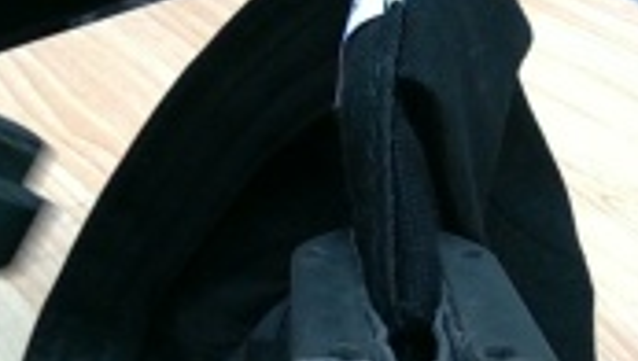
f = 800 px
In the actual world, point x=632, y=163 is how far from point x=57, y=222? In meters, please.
Approximately 0.261 m.
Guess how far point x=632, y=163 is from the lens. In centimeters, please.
I'd say 37.7 cm.
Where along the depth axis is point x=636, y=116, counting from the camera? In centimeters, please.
40.9 cm from the camera.
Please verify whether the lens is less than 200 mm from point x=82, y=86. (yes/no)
No
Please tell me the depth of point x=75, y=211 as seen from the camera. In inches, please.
Close to 13.4 in.
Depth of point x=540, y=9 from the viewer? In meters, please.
It's roughly 0.499 m from the lens.
